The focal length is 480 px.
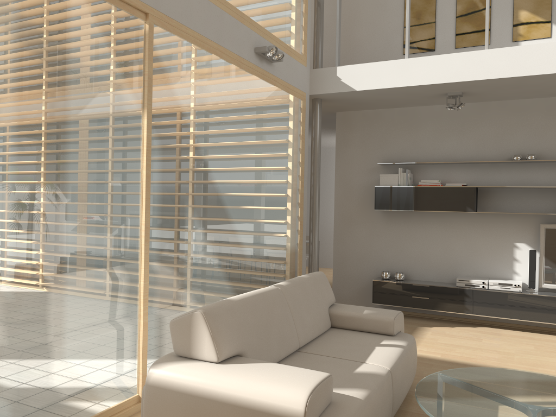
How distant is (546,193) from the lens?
5.57 meters

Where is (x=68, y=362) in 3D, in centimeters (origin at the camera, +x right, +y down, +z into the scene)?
(-118, 87, 272)

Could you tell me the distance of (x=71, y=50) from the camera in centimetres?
269

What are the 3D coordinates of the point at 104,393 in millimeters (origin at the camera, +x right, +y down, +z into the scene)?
(-1068, 1141, 2963)

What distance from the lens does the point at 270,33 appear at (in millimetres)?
4760

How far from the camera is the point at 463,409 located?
96.7 inches

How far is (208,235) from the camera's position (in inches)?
153

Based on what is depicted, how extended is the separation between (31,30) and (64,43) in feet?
0.65

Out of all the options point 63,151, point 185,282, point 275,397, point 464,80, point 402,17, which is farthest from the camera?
point 402,17

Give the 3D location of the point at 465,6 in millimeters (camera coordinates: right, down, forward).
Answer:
(2318, -2493, 5950)

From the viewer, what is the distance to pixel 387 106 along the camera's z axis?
20.4ft

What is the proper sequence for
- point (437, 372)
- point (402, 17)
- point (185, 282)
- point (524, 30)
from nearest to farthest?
point (437, 372), point (185, 282), point (524, 30), point (402, 17)

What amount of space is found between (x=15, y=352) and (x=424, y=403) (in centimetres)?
211

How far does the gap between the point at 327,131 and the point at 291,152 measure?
328 cm

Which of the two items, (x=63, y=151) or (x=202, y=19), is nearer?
(x=63, y=151)

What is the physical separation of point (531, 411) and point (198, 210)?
2.53 metres

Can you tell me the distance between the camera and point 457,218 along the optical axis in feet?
19.7

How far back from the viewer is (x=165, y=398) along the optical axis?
2394 mm

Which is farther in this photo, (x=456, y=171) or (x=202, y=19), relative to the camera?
(x=456, y=171)

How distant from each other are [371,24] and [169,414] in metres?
5.69

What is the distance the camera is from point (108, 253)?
2.97m

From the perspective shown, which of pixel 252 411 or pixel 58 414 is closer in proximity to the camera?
pixel 252 411

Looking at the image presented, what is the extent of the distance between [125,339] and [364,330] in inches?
69.2
